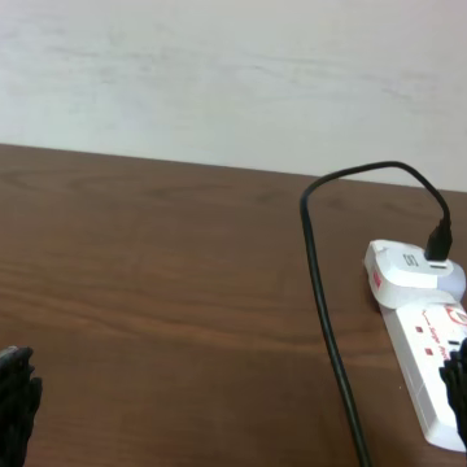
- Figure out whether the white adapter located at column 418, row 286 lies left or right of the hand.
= right
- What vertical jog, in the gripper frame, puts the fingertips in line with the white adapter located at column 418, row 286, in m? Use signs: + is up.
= -0.102
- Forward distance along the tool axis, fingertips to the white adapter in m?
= 0.207
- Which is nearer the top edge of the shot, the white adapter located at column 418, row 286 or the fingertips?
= the white adapter located at column 418, row 286
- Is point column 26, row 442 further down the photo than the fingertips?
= yes
